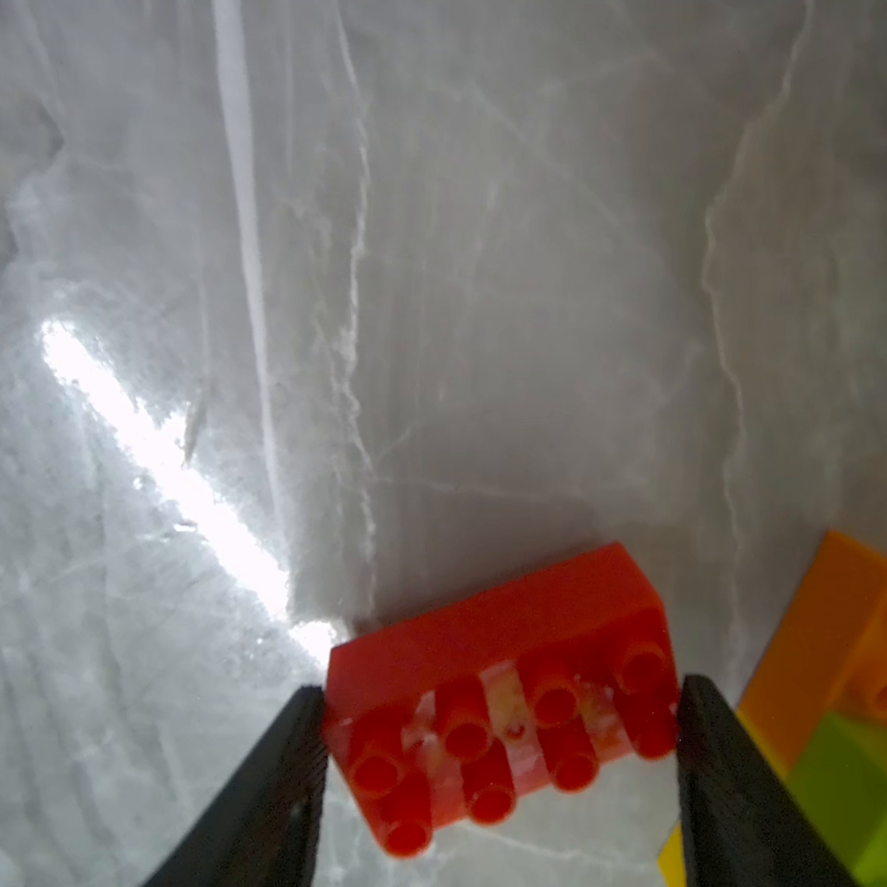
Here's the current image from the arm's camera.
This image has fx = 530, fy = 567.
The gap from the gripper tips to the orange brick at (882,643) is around 3.4 inches.
